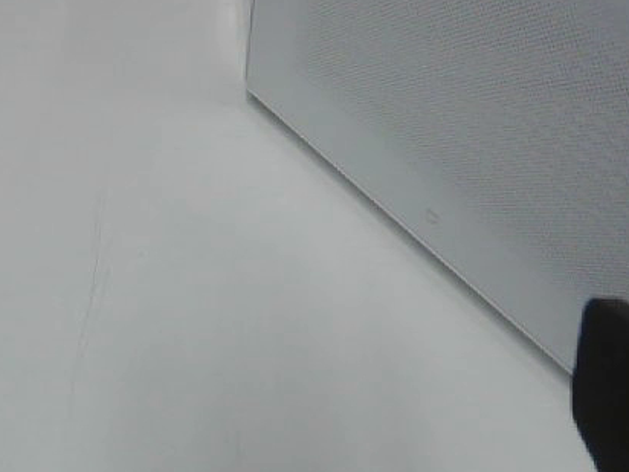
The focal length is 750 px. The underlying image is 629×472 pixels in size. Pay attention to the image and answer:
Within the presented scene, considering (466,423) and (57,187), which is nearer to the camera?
(466,423)

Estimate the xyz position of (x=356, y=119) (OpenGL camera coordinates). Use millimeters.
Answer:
(26, 71, -457)

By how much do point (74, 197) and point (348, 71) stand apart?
187 mm

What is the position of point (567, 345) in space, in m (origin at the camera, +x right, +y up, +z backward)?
(0.134, -0.058, -0.415)

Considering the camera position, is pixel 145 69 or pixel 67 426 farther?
pixel 145 69

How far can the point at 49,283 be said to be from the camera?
1.384 feet

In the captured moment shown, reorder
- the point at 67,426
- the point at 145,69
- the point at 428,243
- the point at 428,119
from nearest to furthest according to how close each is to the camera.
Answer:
1. the point at 67,426
2. the point at 428,119
3. the point at 428,243
4. the point at 145,69

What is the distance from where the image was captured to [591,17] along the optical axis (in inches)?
12.13

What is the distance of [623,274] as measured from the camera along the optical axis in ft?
1.18

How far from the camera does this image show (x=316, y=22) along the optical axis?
1.444ft

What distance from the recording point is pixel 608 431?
0.386 ft

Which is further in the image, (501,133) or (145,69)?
(145,69)

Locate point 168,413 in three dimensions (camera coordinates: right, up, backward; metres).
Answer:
(-0.073, -0.088, -0.383)

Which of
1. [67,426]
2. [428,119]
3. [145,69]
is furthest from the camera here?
[145,69]

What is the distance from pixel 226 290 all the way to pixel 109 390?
0.09 meters

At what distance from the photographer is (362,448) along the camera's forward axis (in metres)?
0.39

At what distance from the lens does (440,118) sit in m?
0.40

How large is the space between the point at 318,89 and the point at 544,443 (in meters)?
0.24

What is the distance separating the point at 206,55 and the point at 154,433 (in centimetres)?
30.2

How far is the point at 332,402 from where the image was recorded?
0.40 m

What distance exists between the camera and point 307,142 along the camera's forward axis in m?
0.51

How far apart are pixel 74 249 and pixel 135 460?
13.4 cm

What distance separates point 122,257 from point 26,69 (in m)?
0.19
